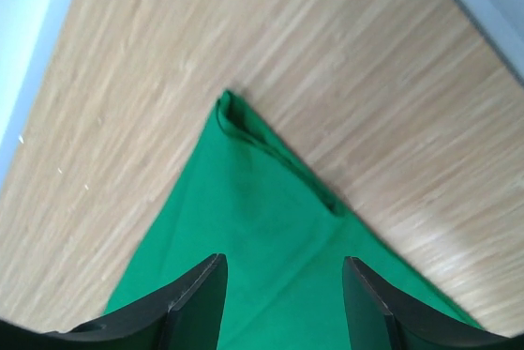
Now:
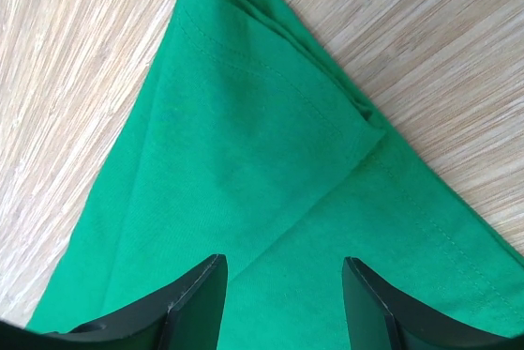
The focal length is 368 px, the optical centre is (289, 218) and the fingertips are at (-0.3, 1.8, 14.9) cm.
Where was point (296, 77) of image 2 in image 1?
[283, 181]
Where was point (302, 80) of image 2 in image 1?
[287, 183]
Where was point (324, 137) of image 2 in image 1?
[304, 220]
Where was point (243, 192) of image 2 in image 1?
[249, 261]
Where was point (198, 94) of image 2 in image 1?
[216, 192]
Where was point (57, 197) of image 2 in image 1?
[98, 267]
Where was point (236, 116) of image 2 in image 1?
[243, 207]
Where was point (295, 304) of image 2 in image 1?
[294, 346]
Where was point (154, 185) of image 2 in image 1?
[182, 257]
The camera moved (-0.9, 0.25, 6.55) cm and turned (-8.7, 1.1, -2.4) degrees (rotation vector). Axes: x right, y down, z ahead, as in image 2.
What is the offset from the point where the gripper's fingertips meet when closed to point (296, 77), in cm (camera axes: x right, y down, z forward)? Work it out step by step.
In image 1: (283, 181)
Lens distortion: small
Corrected for the turn = (283, 181) rotated by (8.7, -1.1, 2.4) degrees = (278, 123)
Parallax in y = 123 - 77 = 46 px
Pixels from centre = 123 - 218 = -95 px
Depth = (focal length · move down - pixels from centre · move ahead) / parallax = (368 · 0.25 - (-95) · 6.55) / 46 = (92 - (-622.25)) / 46 = 714.25 / 46 = 15.5 cm
Right of the camera = (x - centre x) · depth / focal length = (296 - 289) · 15.5 / 368 = 0.3 cm
Down from the camera = (y - centre y) · depth / focal length = (77 - 218) · 15.5 / 368 = -5.9 cm
From the fingertips = (right, down, depth) - fingertips = (0.3, -5.9, 15.5) - (-0.3, 1.8, 14.9) = (0.6, -7.7, 0.6) cm
If I closed now, would that point be between the fingertips? no
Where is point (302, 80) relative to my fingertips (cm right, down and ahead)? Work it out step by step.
In image 1: (287, 183)
Lens distortion: small
Corrected for the turn = (287, 183) rotated by (8.7, -1.1, 2.4) degrees = (282, 125)
Parallax in y = 125 - 80 = 45 px
Pixels from centre = 125 - 218 = -93 px
Depth = (focal length · move down - pixels from centre · move ahead) / parallax = (368 · 0.25 - (-93) · 6.55) / 45 = (92 - (-609.15)) / 45 = 701.15 / 45 = 15.6 cm
Right of the camera = (x - centre x) · depth / focal length = (302 - 289) · 15.6 / 368 = 0.6 cm
Down from the camera = (y - centre y) · depth / focal length = (80 - 218) · 15.6 / 368 = -5.8 cm
From the fingertips = (right, down, depth) - fingertips = (0.6, -5.8, 15.6) - (-0.3, 1.8, 14.9) = (0.9, -7.6, 0.7) cm
If I closed now, would that point be between the fingertips? no
